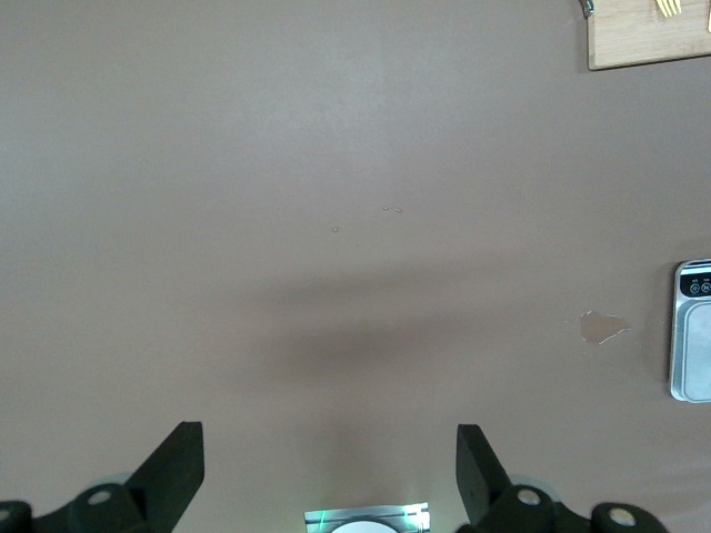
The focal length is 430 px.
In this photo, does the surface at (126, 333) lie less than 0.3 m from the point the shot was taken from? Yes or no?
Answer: no
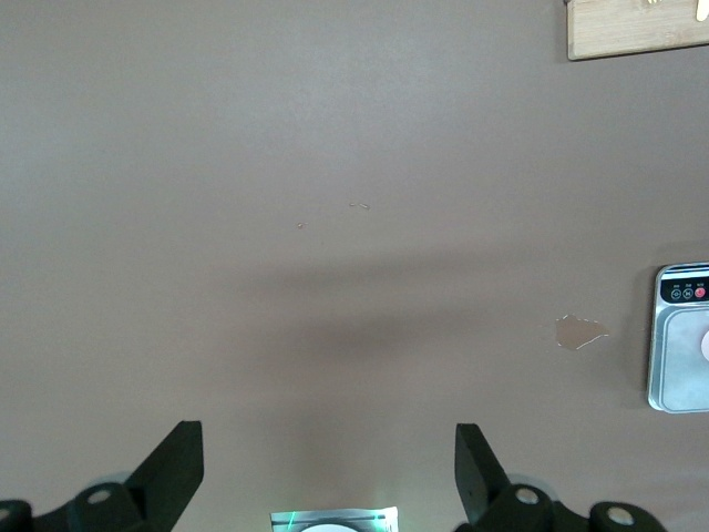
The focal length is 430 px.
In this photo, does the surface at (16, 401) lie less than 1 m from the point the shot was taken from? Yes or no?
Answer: yes
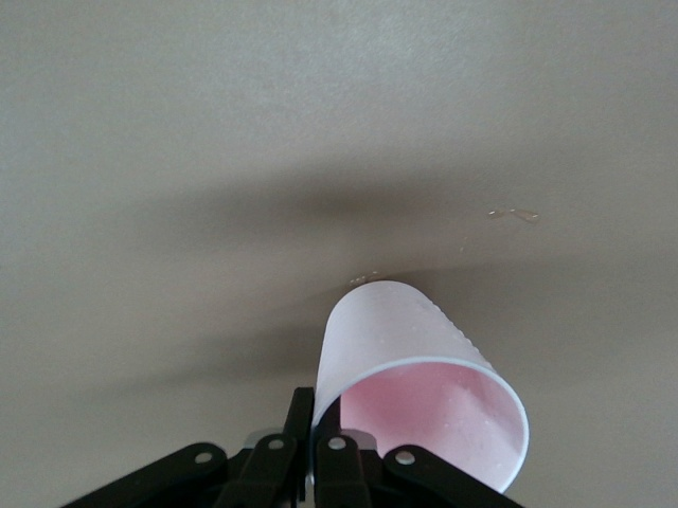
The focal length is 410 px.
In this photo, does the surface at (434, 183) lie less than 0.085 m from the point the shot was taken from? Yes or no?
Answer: no
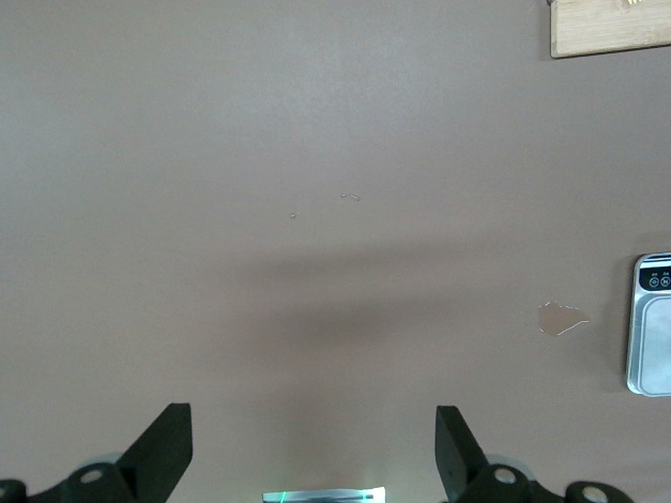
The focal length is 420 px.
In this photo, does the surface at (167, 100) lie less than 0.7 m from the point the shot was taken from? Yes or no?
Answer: yes
